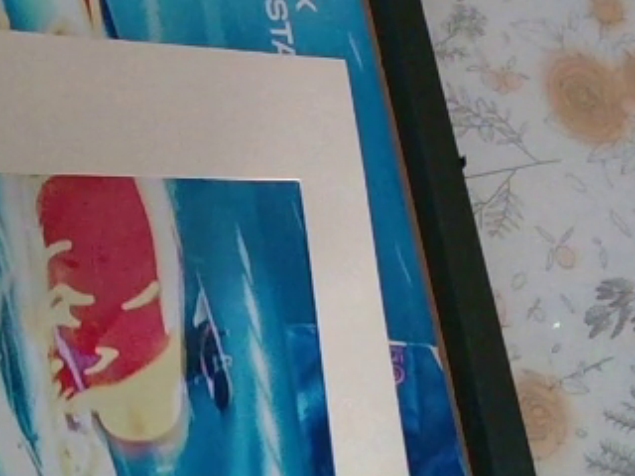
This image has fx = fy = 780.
(1) Can you tell me whether point (x=129, y=369) or point (x=429, y=62) is closer to the camera? Reply in plain English.
Solution: The nearer one is point (x=129, y=369).
(2) Can you tell me which is farther away, point (x=90, y=465) or point (x=437, y=187)? Reply in plain English.
Solution: Point (x=437, y=187).
(3) How far from point (x=129, y=369) is point (x=229, y=129)? Round it. Reply in plain English.
Solution: Around 9 cm.
(4) Please tell me the depth of point (x=181, y=165) as seen from the camera. Round it. Reply in plain English.
Solution: Point (x=181, y=165) sits about 25 cm away.
(5) What's the depth to point (x=626, y=467)? Round it. Reply in plain English.
Solution: The depth is 29 cm.
(6) Estimate the distance between the camera and point (x=229, y=129). Round it. Reply in plain English.
Solution: Looks like 26 cm.
(7) Give an estimate of the distance between point (x=437, y=187) and point (x=626, y=467). Round it. Reply in plain English.
Solution: Around 12 cm, point to point.
